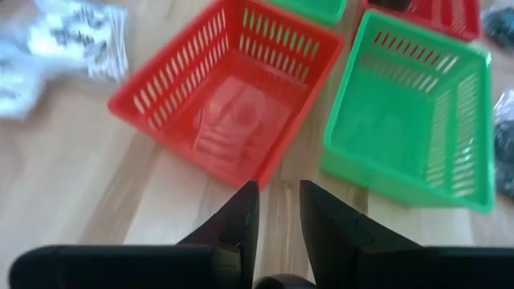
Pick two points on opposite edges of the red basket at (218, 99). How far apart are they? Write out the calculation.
Real span ≈ 11.4 cm
Opposite edges: (169, 43), (302, 121)
Span in pixels = sqrt((302 - 169)^2 + (121 - 43)^2) = 154 px
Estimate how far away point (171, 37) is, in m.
0.270
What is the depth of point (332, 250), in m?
0.071
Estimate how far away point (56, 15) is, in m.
0.218
